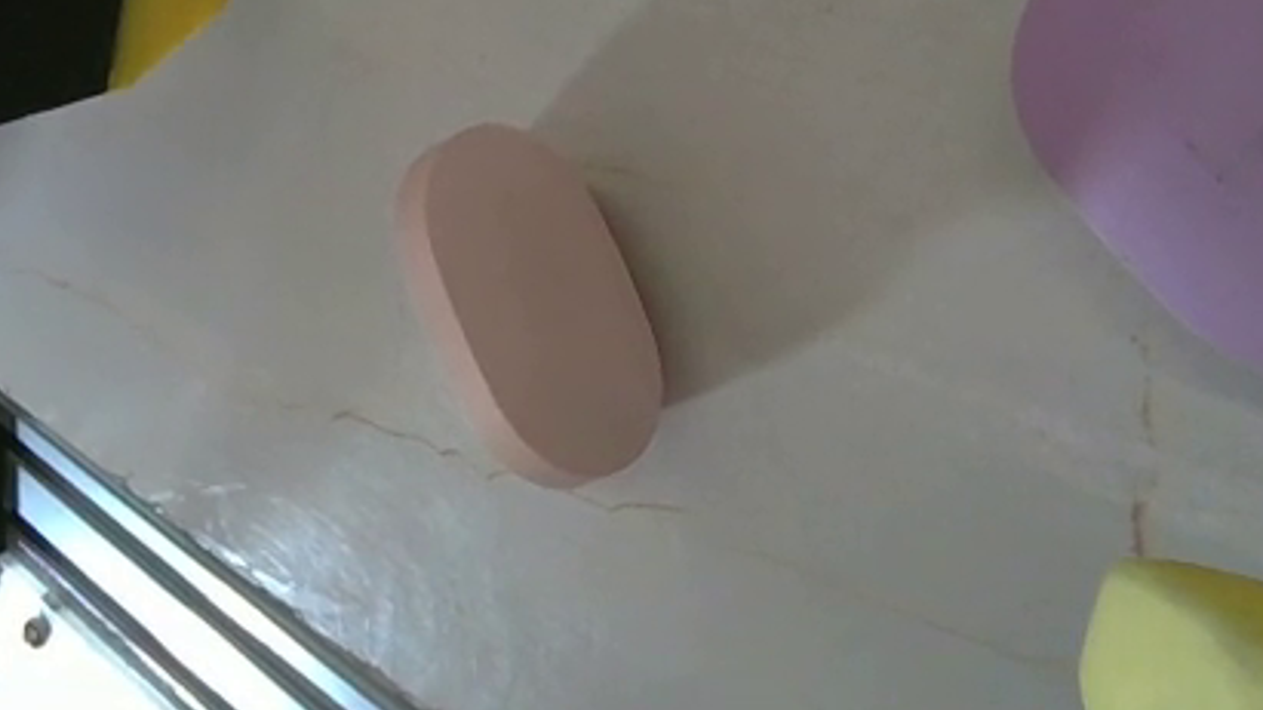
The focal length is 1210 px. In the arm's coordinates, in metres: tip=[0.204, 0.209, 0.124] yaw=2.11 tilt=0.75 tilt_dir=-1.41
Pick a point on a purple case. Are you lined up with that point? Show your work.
Purple case: pixel (1249, 127)
Spot straight below the gripper: (993, 294)
Error right in the picture ≈ 0.033 m
Error up in the picture ≈ 0.032 m
Picture right, in the arm's axes = (cos(yaw), sin(yaw)) = (cos(2.11), sin(2.11)) = (-0.513, 0.858)
Picture up, in the arm's axes = (-sin(yaw), cos(yaw)) = (-0.858, -0.513)
Move = error right × picture right + error up × picture up = 0.033 × (-0.513, 0.858) + 0.032 × (-0.858, -0.513) = (-0.044, 0.012) m
Goal = tip + move = (0.204, 0.209) + (-0.044, 0.012) = (0.160, 0.221) m
Distance to move = √((-0.044)² + 0.012²) = 0.046 m
Lined up (within 0.02 m)? 0.046 ≥ 0.02, so no
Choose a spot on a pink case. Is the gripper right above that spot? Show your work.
Pink case: pixel (527, 302)
Spot straight below the gripper: (993, 294)
Error right in the picture ≈ -0.057 m
Error up in the picture ≈ -0.004 m
Picture right, in the arm's axes = (cos(yaw), sin(yaw)) = (cos(2.11), sin(2.11)) = (-0.513, 0.858)
Picture up, in the arm's axes = (-sin(yaw), cos(yaw)) = (-0.858, -0.513)
Move = error right × picture right + error up × picture up = -0.057 × (-0.513, 0.858) + (-0.004) × (-0.858, -0.513) = (0.033, -0.047) m
Goal = tip + move = (0.204, 0.209) + (0.033, -0.047) = (0.237, 0.162) m
Distance to move = √(0.033² + (-0.047)²) = 0.057 m
Lined up (within 0.02 m)? 0.057 ≥ 0.02, so no
